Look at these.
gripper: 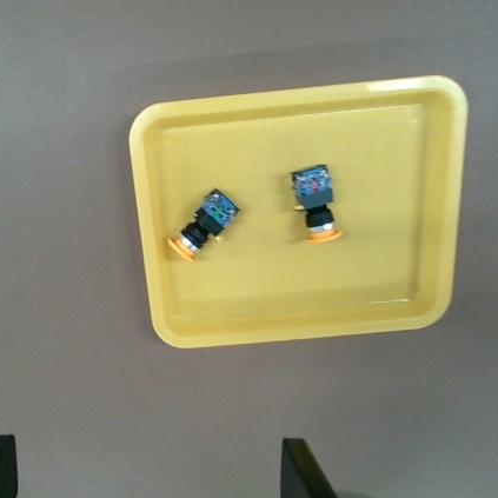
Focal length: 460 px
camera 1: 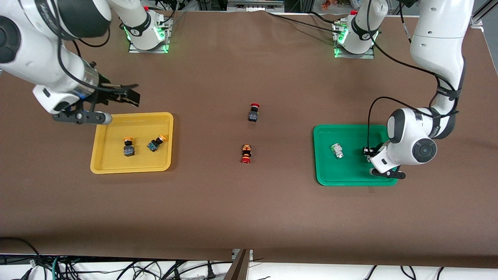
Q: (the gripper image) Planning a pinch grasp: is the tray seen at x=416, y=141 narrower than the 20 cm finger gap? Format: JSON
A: {"answer": false}
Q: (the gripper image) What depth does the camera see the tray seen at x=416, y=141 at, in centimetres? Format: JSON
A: {"answer_cm": 47.3}
